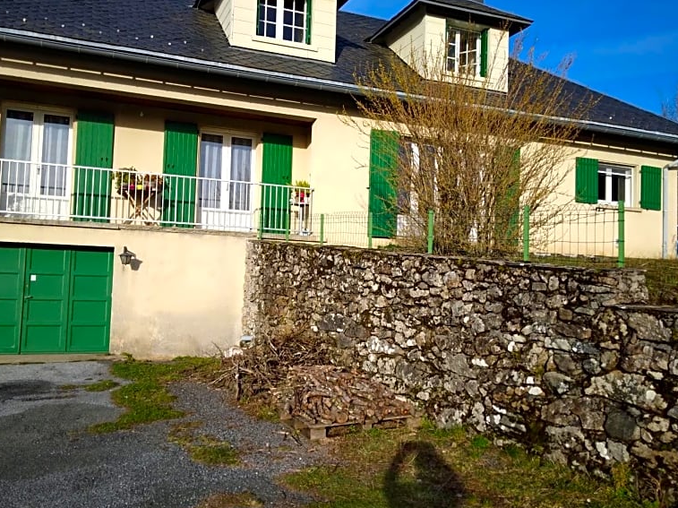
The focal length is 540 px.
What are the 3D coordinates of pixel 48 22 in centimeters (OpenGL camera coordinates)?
(-502, 400, -899)

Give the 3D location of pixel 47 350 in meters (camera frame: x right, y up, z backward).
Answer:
(-5.00, -1.66, -9.02)

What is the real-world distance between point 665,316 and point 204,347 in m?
7.44

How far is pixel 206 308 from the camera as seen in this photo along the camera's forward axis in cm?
953

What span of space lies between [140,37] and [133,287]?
459 cm

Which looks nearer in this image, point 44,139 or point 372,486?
point 372,486

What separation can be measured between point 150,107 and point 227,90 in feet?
5.53

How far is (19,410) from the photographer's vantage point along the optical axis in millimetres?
6018

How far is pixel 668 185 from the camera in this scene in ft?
43.9

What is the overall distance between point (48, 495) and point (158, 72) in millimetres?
7550

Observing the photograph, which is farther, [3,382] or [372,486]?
[3,382]

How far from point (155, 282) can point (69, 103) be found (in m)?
3.84

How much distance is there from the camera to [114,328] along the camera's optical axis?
8957 millimetres

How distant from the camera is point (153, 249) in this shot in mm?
9194

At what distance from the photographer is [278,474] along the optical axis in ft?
14.6

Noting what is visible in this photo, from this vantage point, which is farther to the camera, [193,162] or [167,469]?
[193,162]

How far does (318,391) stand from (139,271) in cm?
474

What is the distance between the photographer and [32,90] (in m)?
9.50

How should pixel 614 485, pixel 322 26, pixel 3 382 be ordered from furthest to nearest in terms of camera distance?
pixel 322 26, pixel 3 382, pixel 614 485

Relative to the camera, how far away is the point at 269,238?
9.91 m

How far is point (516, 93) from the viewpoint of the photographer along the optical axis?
7.85 meters

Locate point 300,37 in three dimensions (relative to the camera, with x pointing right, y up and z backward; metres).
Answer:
(-0.86, 4.82, -11.83)

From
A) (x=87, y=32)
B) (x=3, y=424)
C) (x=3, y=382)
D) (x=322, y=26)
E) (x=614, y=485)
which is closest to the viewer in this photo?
(x=614, y=485)
